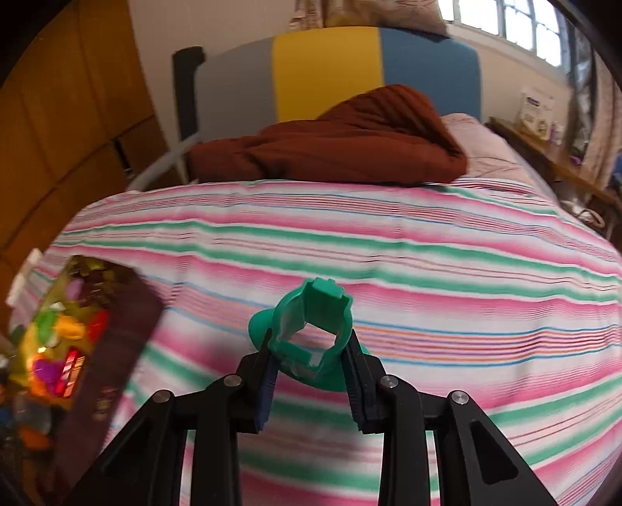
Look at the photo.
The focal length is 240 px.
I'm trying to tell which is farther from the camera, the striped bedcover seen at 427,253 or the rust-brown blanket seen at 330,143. The rust-brown blanket.
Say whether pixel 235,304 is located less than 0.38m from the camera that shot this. Yes.
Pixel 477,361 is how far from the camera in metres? 0.15m.
